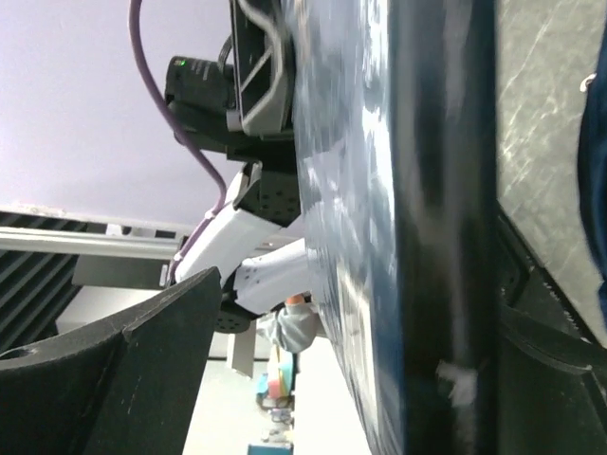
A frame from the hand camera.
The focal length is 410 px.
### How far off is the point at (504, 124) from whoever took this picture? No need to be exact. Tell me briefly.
Relative to the camera, the point at (504, 124) sits at a depth of 18 in.

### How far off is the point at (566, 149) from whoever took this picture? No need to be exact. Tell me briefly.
Relative to the camera, the point at (566, 149) sits at a depth of 13 in.

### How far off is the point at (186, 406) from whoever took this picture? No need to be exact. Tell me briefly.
Relative to the camera, the point at (186, 406) sits at a depth of 5 in.

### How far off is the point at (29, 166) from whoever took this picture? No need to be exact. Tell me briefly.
Relative to the camera, the point at (29, 166) sits at a depth of 32 in.

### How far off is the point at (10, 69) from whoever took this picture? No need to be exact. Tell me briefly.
Relative to the camera, the point at (10, 69) sits at a depth of 28 in.

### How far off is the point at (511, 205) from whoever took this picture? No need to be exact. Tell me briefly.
Relative to the camera, the point at (511, 205) sits at a depth of 17 in.

